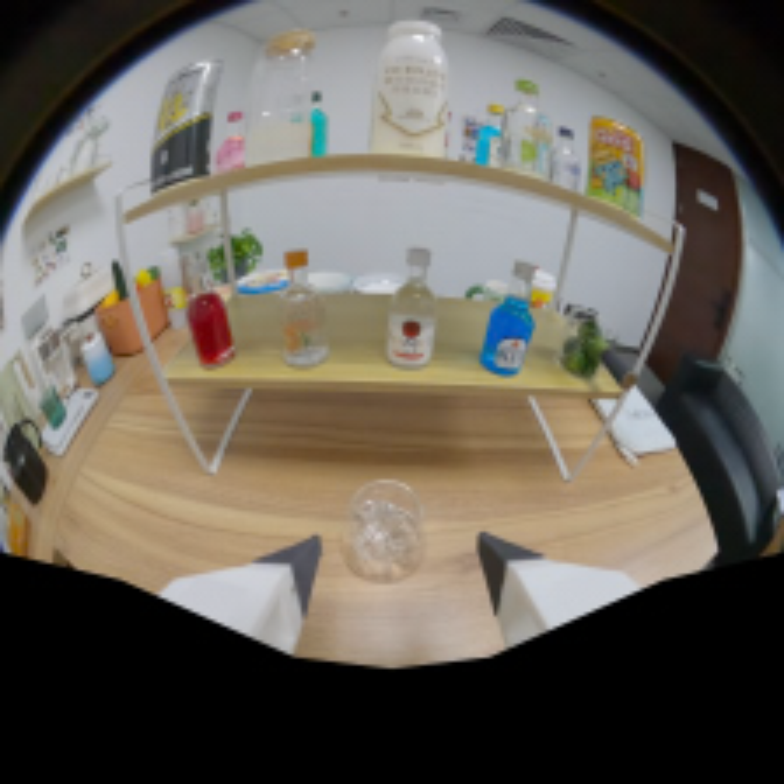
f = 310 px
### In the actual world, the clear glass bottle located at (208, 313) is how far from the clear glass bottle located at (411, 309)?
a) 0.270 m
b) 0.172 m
b)

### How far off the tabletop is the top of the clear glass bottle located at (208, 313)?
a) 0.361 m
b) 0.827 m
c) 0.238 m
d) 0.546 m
c)

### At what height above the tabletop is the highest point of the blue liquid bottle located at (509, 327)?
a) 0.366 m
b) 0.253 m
b)

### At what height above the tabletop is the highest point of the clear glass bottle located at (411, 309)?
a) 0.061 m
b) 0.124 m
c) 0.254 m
c)

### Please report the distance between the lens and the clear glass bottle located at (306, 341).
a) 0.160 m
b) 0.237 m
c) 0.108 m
b)

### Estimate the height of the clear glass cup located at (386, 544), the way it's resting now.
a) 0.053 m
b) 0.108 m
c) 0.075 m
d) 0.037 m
c)

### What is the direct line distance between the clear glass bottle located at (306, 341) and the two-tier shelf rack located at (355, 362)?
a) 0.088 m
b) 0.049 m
b)

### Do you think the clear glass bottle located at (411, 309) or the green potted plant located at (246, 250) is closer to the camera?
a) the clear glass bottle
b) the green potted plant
a)

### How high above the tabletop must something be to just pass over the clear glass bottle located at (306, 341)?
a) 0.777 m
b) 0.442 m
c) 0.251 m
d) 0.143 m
c)

